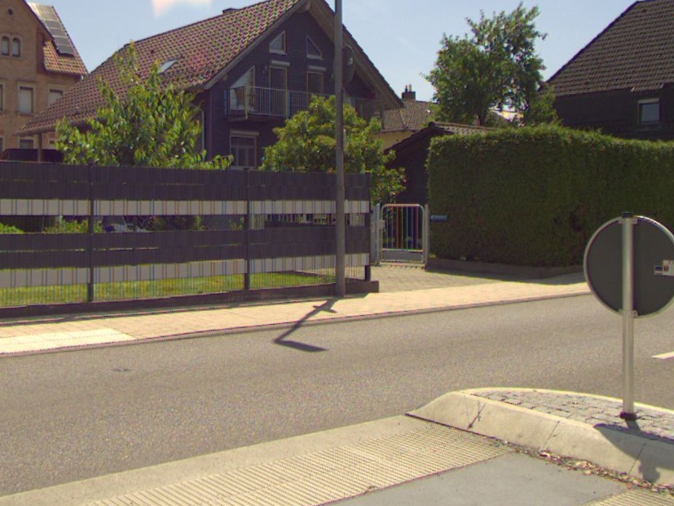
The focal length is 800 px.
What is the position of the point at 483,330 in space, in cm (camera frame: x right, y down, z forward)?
(156, 81, 951)

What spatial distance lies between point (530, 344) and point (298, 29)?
2384 centimetres

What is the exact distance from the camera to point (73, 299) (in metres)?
9.30

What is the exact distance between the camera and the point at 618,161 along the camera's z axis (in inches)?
739

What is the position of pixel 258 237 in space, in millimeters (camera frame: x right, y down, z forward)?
(-1128, -203, 11514)

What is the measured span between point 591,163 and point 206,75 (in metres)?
13.3

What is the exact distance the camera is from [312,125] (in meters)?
21.2

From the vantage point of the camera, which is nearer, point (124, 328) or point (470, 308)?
point (124, 328)

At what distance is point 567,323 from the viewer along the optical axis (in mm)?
10327

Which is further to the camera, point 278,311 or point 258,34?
point 258,34

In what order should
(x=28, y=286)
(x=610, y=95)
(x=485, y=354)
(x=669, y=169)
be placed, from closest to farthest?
(x=485, y=354) → (x=28, y=286) → (x=669, y=169) → (x=610, y=95)

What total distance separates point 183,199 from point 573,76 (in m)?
34.8

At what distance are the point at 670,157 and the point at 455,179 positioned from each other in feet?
19.3

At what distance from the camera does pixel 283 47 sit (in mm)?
30088

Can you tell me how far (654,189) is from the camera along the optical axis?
20.0 m

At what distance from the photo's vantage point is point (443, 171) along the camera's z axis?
17983 mm

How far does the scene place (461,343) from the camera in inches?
340

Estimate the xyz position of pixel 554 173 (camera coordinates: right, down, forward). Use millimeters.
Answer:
(4116, -1525, 16783)

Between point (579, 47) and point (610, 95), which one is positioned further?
point (579, 47)

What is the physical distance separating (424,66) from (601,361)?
2504 cm

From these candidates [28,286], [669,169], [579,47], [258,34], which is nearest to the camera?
[28,286]

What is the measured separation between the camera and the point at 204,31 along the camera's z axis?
31393 millimetres

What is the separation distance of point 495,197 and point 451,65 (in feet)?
48.7
